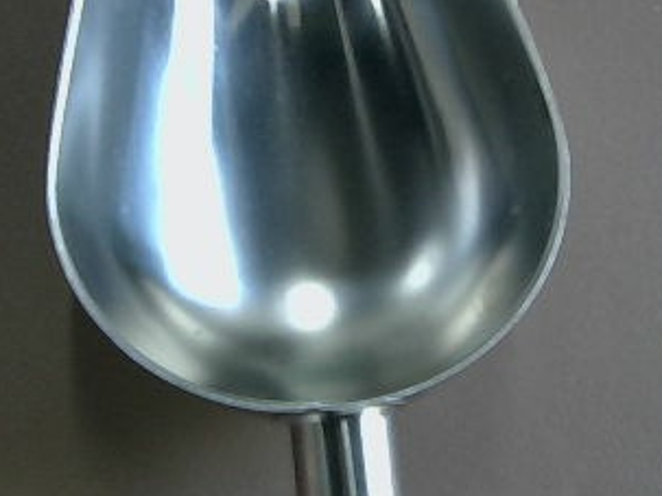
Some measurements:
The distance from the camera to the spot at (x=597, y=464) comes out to 0.221 m.
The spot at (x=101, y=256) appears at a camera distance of 0.189 m.
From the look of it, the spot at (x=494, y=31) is 0.207 m from the camera.
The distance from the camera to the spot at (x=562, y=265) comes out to 0.227 m.
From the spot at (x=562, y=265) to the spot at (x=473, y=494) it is 0.054 m.
